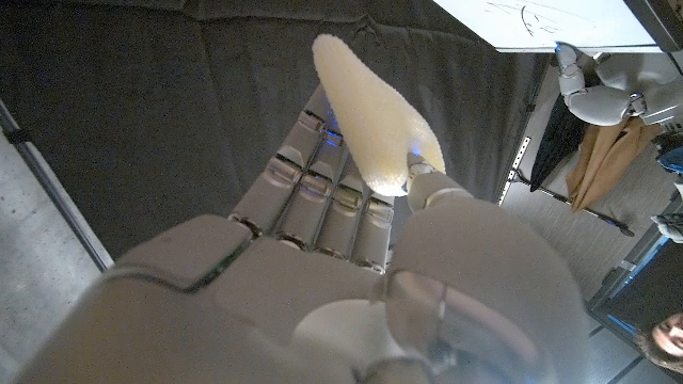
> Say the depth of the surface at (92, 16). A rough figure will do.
449 millimetres
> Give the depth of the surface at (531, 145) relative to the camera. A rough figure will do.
934 millimetres
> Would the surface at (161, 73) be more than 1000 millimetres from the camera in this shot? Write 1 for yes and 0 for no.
0
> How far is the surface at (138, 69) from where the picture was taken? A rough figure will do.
507 millimetres
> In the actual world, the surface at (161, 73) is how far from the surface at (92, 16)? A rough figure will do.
121 millimetres
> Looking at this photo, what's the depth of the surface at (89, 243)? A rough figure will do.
611 millimetres
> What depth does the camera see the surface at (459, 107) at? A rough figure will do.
832 millimetres
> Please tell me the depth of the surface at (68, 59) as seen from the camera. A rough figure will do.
465 millimetres
